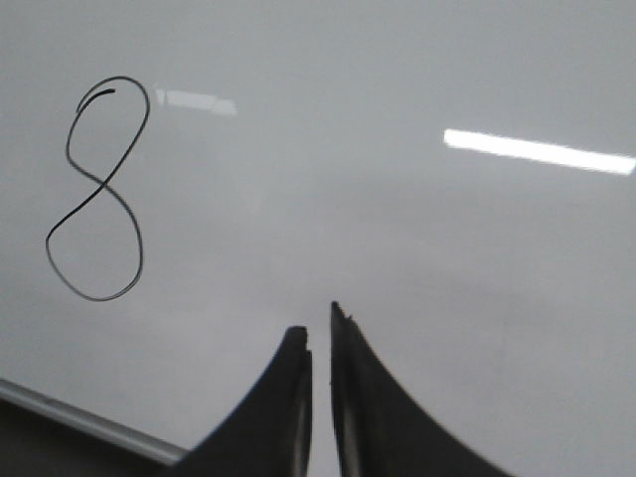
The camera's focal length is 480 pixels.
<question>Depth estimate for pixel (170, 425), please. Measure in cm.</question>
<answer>~38.2 centimeters</answer>
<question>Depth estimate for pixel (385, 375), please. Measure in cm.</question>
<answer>~9.0 centimeters</answer>
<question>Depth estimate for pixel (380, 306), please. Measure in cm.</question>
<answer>~31.4 centimeters</answer>
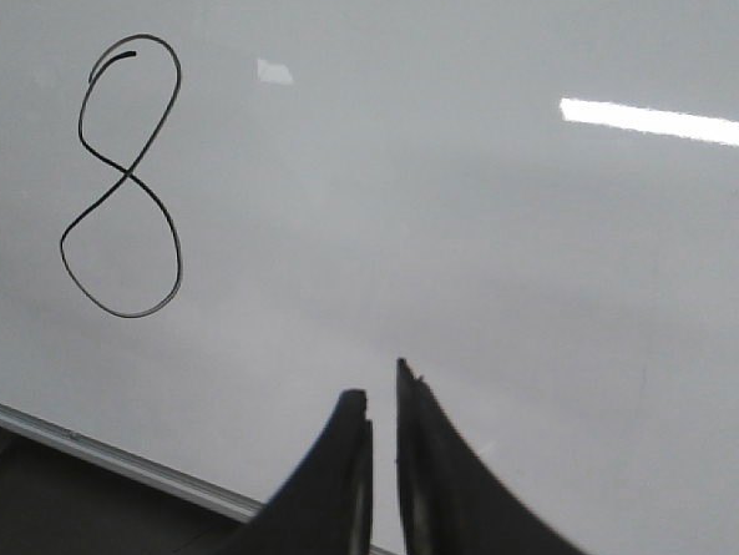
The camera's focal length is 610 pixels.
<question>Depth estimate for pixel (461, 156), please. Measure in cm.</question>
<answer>~30.6 centimeters</answer>
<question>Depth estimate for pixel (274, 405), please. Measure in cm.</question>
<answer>~37.1 centimeters</answer>
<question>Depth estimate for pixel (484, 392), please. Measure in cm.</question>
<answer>~31.4 centimeters</answer>
